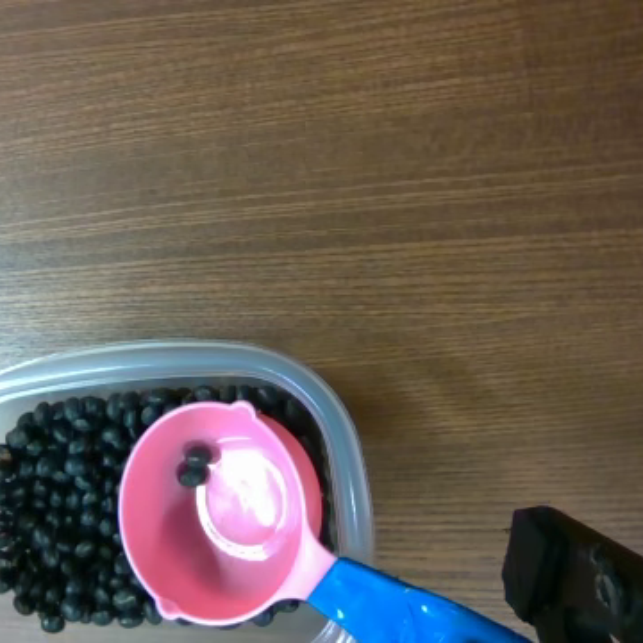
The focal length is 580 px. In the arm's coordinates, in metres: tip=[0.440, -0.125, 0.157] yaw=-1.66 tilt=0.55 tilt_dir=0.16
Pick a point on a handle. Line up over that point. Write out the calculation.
Handle: at (388, 613)
Spot straight below the gripper: (289, 452)
Error right in the picture ≈ 0.030 m
Error up in the picture ≈ -0.043 m
Picture right, in the arm's axes = (cos(yaw), sin(yaw)) = (cos(-1.66), sin(-1.66)) = (-0.089, -0.996)
Picture up, in the arm's axes = (-sin(yaw), cos(yaw)) = (0.996, -0.089)
Move = error right · picture right + error up · picture up = 0.030 · (-0.089, -0.996) + (-0.043) · (0.996, -0.089) = (-0.045, -0.026) m
Goal = tip + move = (0.440, -0.125) + (-0.045, -0.026) = (0.395, -0.151) m
Distance to move = √((-0.045)² + (-0.026)²) = 0.052 m
Lined up before moving (within 0.02 m)? 0.052 ≥ 0.02, so no
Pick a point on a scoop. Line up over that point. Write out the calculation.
Scoop: at (225, 552)
Spot straight below the gripper: (289, 452)
Error right in the picture ≈ -0.025 m
Error up in the picture ≈ -0.038 m
Picture right, in the arm's axes = (cos(yaw), sin(yaw)) = (cos(-1.66), sin(-1.66)) = (-0.089, -0.996)
Picture up, in the arm's axes = (-sin(yaw), cos(yaw)) = (0.996, -0.089)
Move = error right · picture right + error up · picture up = -0.025 · (-0.089, -0.996) + (-0.038) · (0.996, -0.089) = (-0.036, 0.028) m
Goal = tip + move = (0.440, -0.125) + (-0.036, 0.028) = (0.404, -0.097) m
Distance to move = √((-0.036)² + 0.028²) = 0.046 m
Lined up before moving (within 0.02 m)? 0.046 ≥ 0.02, so no
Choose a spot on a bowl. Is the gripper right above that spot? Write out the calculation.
Bowl: at (186, 363)
Spot straight below the gripper: (289, 452)
Error right in the picture ≈ -0.034 m
Error up in the picture ≈ 0.030 m
Picture right, in the arm's axes = (cos(yaw), sin(yaw)) = (cos(-1.66), sin(-1.66)) = (-0.089, -0.996)
Picture up, in the arm's axes = (-sin(yaw), cos(yaw)) = (0.996, -0.089)
Move = error right · picture right + error up · picture up = -0.034 · (-0.089, -0.996) + 0.030 · (0.996, -0.089) = (0.033, 0.031) m
Goal = tip + move = (0.440, -0.125) + (0.033, 0.031) = (0.473, -0.094) m
Distance to move = √(0.033² + 0.031²) = 0.045 m
Lined up (within 0.02 m)? 0.045 ≥ 0.02, so no
